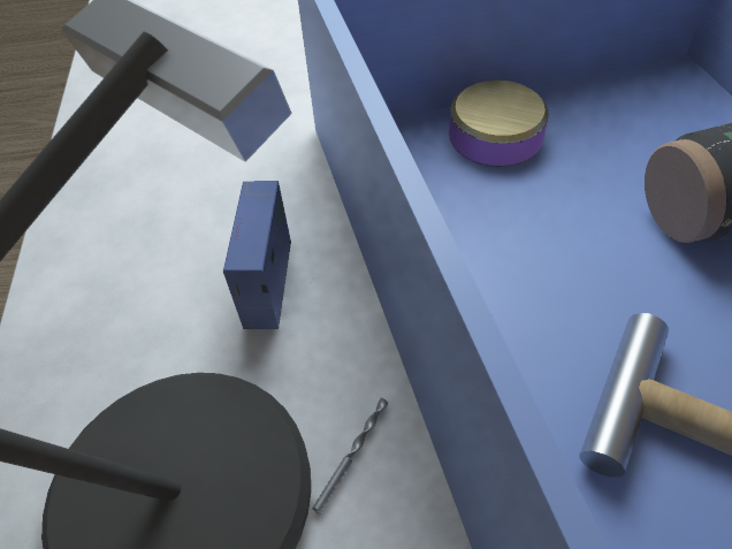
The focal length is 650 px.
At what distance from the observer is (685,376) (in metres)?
0.432

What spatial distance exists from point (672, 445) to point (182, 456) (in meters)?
0.304

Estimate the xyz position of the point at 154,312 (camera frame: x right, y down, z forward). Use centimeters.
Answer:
(-15.9, 2.9, 48.9)

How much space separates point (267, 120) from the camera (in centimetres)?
22.2

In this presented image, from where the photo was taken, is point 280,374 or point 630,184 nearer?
point 280,374

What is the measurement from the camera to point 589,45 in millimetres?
612

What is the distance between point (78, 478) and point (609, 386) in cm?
30.7

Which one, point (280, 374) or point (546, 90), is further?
point (546, 90)

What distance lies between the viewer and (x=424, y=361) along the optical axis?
1.228ft

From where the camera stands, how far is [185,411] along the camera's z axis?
0.417 meters

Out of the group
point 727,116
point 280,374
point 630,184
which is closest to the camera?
point 280,374

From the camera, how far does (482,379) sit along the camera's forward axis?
10.32 inches

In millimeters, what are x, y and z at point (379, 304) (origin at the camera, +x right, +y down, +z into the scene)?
(10, 22, 484)

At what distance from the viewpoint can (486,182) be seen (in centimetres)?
55.4

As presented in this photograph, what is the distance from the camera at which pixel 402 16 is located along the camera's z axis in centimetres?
53.4

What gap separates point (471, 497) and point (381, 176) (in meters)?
0.179

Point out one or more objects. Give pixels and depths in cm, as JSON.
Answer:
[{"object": "hammer", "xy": [710, 427], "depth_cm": 38.5}, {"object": "box", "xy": [258, 254], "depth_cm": 42.8}]

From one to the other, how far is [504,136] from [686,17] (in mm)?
248
